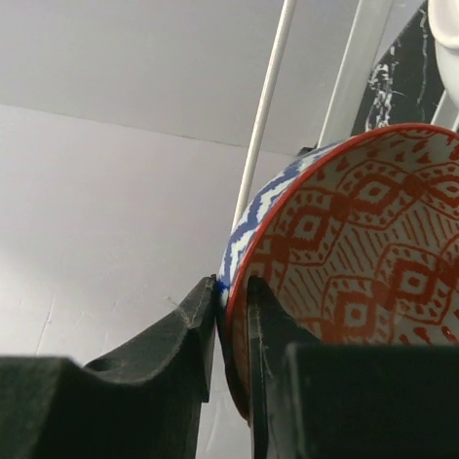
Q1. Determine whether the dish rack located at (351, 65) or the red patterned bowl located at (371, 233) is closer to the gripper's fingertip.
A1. red patterned bowl

